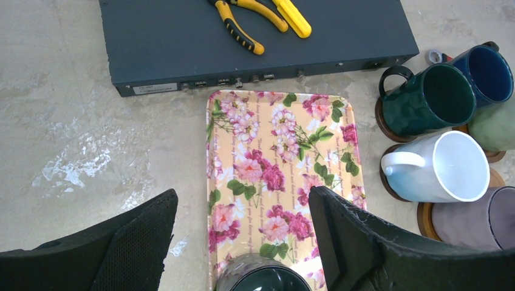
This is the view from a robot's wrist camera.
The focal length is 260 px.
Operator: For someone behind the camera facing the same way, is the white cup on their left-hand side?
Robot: no
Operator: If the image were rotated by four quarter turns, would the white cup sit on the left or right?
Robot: right
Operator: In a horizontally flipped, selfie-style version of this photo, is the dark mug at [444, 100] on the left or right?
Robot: left
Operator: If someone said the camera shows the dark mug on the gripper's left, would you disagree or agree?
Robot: disagree
